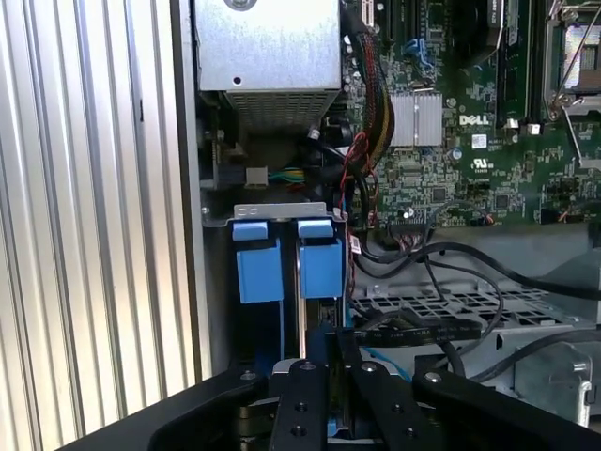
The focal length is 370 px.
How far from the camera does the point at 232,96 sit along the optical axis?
171 mm

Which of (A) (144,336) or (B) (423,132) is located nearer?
(B) (423,132)

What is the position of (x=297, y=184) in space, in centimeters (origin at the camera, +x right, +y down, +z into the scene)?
(-0.2, -3.2, 26.0)

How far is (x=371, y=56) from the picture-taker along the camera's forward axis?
23.8 cm

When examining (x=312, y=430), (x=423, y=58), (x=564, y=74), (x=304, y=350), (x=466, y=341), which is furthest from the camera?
(x=564, y=74)

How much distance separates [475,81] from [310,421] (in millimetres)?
324

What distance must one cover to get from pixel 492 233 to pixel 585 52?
6.80 inches

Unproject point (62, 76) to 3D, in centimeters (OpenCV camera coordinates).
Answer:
(-20.1, -13.0, 31.1)

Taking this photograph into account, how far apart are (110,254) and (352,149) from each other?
23.1 cm

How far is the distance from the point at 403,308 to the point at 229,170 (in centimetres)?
19.4

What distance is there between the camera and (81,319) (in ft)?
1.093

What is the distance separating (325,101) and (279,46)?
3.7 centimetres

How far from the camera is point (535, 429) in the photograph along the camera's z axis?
78mm

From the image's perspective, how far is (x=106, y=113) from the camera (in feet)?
1.043

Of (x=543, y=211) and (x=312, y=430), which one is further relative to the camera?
(x=543, y=211)

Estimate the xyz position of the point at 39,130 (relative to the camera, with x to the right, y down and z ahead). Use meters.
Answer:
(-0.222, -0.085, 0.313)

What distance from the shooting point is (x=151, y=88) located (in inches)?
12.60

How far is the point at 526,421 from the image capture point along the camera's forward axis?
0.081 meters

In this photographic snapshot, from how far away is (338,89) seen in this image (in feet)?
0.551

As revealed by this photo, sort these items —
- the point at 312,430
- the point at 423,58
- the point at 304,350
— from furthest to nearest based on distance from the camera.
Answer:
1. the point at 423,58
2. the point at 304,350
3. the point at 312,430

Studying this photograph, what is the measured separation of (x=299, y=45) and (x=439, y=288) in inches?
10.06

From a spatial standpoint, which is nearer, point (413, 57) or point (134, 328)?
point (413, 57)

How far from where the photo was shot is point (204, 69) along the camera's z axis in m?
0.160
